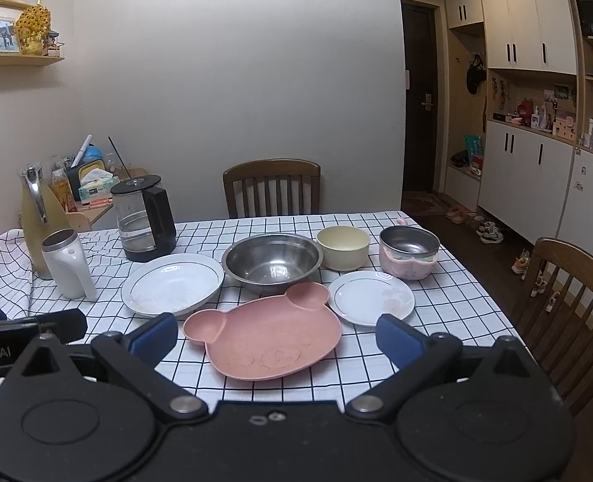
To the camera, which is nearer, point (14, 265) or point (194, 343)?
point (194, 343)

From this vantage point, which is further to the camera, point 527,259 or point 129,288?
point 527,259

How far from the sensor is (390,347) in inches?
4.65

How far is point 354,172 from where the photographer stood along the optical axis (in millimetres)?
1458

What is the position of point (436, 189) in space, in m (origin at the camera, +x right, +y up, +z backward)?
(1.558, 0.576, -3.139)

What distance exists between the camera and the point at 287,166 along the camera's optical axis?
137.3 centimetres

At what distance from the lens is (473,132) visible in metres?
2.642

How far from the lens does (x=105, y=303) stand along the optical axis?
0.511 metres

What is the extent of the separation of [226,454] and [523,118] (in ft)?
9.360

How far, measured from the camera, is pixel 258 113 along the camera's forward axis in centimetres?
128.8

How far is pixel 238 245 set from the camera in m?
0.608

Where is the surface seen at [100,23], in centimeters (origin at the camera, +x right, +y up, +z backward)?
(-91.6, 105.8, -96.5)

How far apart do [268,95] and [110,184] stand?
2.529 ft

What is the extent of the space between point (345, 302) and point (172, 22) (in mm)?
1371

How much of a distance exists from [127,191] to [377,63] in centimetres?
121.3

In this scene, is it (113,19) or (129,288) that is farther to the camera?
(113,19)

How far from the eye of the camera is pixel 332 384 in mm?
366

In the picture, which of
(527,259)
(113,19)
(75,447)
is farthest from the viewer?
(527,259)

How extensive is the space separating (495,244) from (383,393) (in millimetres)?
2648

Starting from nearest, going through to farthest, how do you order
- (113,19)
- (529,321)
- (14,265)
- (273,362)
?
(273,362), (14,265), (529,321), (113,19)

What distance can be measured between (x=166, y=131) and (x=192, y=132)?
0.416 feet

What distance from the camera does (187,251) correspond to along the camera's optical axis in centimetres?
69.3

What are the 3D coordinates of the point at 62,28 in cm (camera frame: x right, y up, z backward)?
(-107.8, 101.8, -85.2)
